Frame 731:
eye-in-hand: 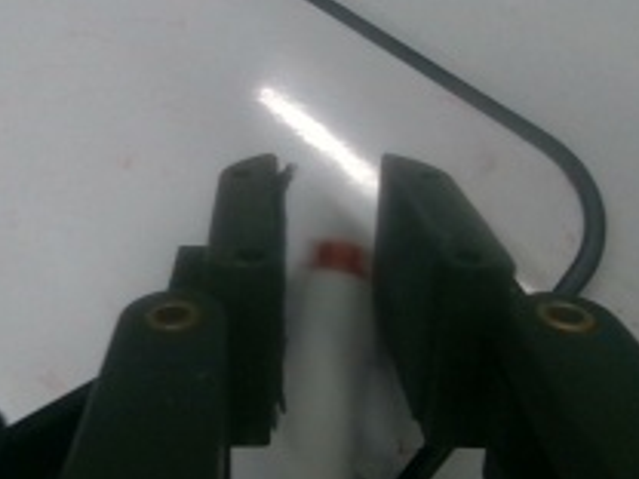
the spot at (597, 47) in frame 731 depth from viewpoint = 13.5 cm
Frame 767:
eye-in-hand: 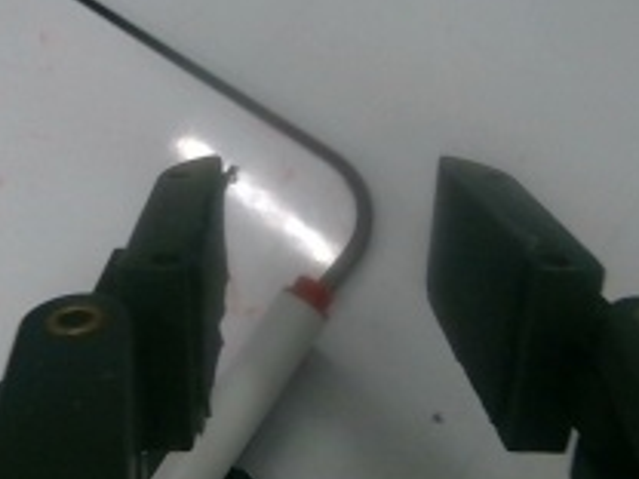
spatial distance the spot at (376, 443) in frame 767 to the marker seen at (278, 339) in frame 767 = 2.6 cm
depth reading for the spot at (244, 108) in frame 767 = 16.0 cm
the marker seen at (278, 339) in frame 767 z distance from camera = 13.0 cm
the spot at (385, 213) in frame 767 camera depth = 15.0 cm
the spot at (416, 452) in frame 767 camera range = 12.8 cm
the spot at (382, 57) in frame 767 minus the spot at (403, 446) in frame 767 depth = 4.4 cm
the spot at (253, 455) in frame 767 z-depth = 12.6 cm
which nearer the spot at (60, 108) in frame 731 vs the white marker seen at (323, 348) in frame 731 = the white marker seen at (323, 348) in frame 731
